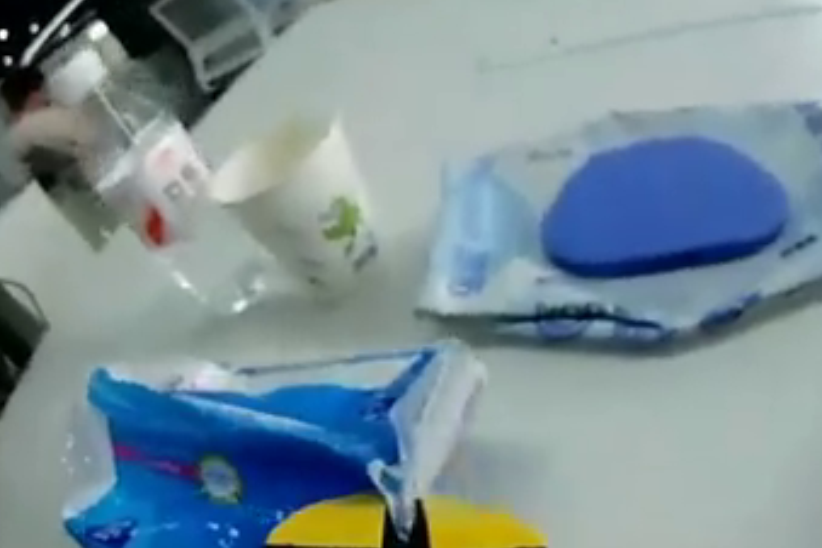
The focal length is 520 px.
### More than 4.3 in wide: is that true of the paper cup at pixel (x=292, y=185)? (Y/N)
N

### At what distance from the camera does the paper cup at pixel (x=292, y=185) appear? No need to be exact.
9 in

